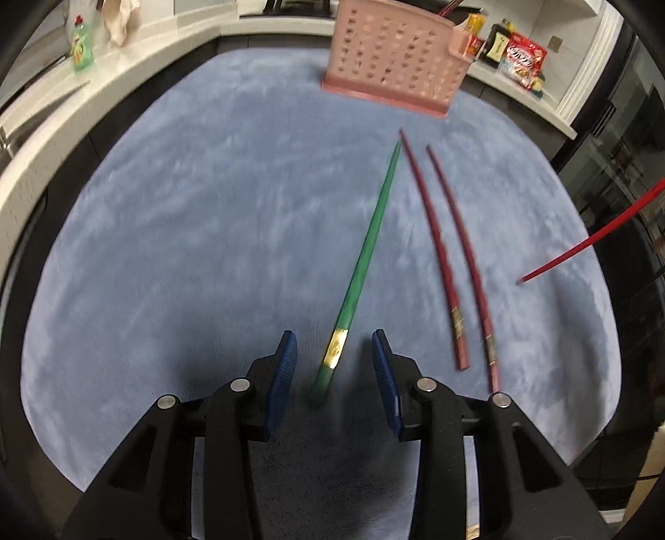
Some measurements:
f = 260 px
| 3D dist pixel [304, 153] to pixel [439, 188] | 123 millimetres. |
| lens-to-pixel [184, 228] distance | 146 millimetres. |
| pixel [326, 160] z distance from camera | 198 millimetres. |
| pixel [439, 188] z-depth | 210 millimetres. |
| camera range to pixel [236, 245] | 147 millimetres. |
| spatial distance pixel [336, 487] to pixel [326, 160] | 226 millimetres. |
| farther from viewpoint pixel [445, 79] vs pixel [304, 153] | Pixel [445, 79]. |
| pixel [184, 228] to pixel [236, 245] straight line | 40 millimetres. |
